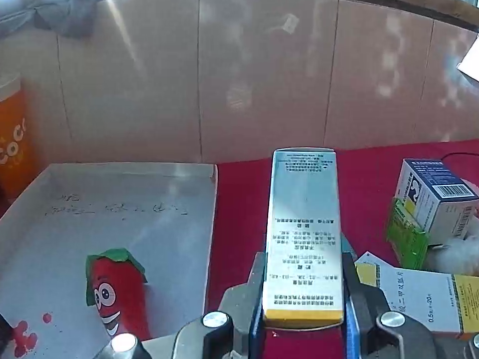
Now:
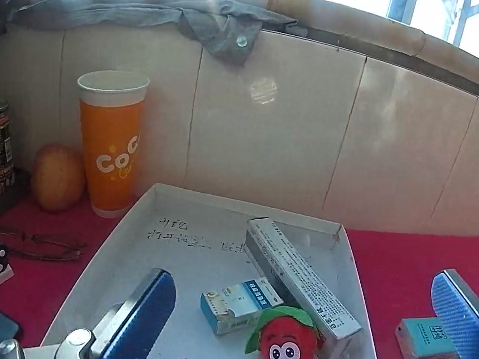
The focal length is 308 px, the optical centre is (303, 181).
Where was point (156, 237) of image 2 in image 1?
[52, 209]
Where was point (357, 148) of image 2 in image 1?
[215, 79]
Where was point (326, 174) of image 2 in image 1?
[193, 112]
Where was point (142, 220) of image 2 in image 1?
[40, 197]
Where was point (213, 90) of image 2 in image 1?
[73, 66]
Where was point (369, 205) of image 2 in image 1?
[249, 134]
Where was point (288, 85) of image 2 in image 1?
[133, 40]
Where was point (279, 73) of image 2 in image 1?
[122, 32]
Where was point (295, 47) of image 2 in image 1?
[131, 5]
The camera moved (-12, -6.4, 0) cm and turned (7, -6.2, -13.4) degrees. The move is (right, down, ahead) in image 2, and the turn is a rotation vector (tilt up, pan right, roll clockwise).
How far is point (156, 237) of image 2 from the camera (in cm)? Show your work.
Same point in image 1: (52, 209)
Lens distortion: too large to triangulate
Depth by eye ≈ 33.0 cm
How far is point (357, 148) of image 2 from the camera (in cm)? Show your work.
Same point in image 1: (215, 79)
Lens distortion: too large to triangulate
Depth by eye ≈ 41.4 cm
